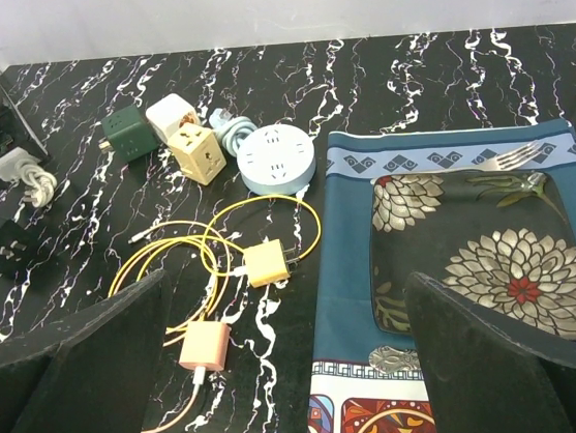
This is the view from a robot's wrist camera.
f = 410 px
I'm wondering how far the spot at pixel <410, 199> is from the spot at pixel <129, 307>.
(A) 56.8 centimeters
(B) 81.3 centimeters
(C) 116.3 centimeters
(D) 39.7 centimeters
(D) 39.7 centimeters
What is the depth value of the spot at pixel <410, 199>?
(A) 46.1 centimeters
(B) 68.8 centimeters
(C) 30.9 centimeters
(A) 46.1 centimeters
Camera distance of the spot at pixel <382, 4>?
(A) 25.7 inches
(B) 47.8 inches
(A) 25.7 inches
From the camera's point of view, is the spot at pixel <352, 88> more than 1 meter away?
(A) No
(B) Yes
(A) No
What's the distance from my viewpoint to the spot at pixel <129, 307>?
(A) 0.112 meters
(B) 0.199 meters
(A) 0.112 meters
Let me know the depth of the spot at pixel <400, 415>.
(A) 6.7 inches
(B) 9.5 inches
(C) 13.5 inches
(C) 13.5 inches
